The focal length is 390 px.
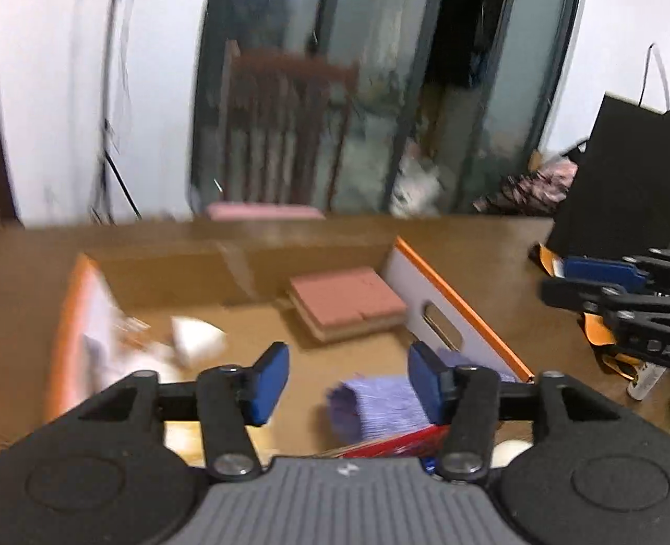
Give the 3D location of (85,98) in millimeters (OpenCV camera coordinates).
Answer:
(-1104, -743, 1333)

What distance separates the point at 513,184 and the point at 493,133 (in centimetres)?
49.4

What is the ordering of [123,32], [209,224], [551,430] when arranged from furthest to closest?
[123,32] → [209,224] → [551,430]

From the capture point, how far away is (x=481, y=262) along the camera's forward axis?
1.884 feet

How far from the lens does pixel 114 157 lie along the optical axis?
1534 millimetres

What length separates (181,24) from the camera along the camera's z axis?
4.365ft

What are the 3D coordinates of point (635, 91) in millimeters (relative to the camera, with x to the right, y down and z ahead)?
(2087, -1238, 1899)

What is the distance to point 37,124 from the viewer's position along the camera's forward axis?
1013 millimetres

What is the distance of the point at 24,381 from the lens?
0.25 m

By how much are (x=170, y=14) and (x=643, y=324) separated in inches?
71.02

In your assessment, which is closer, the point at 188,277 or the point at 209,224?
the point at 188,277

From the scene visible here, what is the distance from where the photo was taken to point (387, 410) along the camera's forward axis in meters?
0.26

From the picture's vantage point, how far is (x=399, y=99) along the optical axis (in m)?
2.02

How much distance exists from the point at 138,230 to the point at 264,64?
0.74 m

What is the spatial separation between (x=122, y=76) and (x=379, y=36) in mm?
1291

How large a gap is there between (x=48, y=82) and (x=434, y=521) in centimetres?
164.3

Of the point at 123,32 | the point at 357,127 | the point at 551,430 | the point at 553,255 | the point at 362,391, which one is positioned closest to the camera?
the point at 551,430

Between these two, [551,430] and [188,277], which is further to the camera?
[188,277]

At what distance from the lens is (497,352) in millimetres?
300

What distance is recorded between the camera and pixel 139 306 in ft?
1.15

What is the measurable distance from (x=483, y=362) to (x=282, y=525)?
302 mm

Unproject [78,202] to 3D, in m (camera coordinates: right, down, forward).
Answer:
(-1.249, -0.322, 1.575)

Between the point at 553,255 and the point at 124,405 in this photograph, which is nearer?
the point at 124,405
